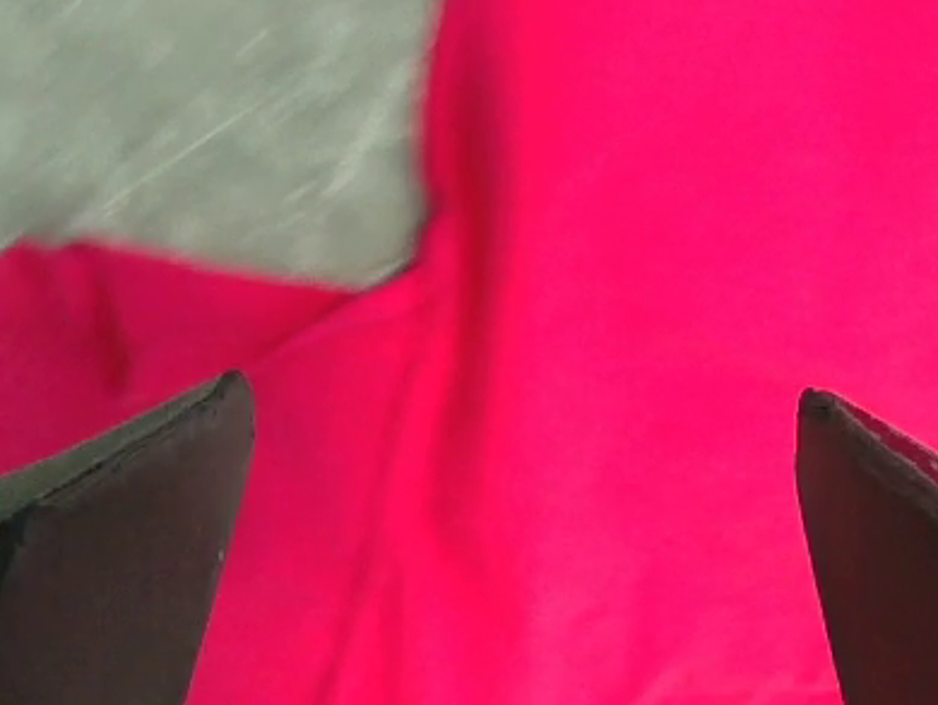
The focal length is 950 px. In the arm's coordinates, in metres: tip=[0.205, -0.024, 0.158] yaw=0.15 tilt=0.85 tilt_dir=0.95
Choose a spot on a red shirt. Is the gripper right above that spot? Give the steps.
Red shirt: pixel (756, 191)
Going straight down, the gripper lands at: (214, 224)
Offset right in the picture ≈ 0.214 m
Offset up in the picture ≈ -0.016 m (as if seen from straight overhead; perspective puts the point's pixel above the landing spot)
Picture right, in the arm's axes = (cos(yaw), sin(yaw)) = (cos(0.15), sin(0.15)) = (0.989, 0.149)
Picture up, in the arm's axes = (-sin(yaw), cos(yaw)) = (-0.149, 0.989)
Move = offset right × picture right + offset up × picture up = 0.214 × (0.989, 0.149) + (-0.016) × (-0.149, 0.989) = (0.214, 0.016) m
Target = tip + move = (0.205, -0.024) + (0.214, 0.016) = (0.419, -0.008) m
Length of the move = √(0.214² + 0.016²) = 0.215 m
Lined up (within 0.02 m)? 0.215 ≥ 0.02, so no
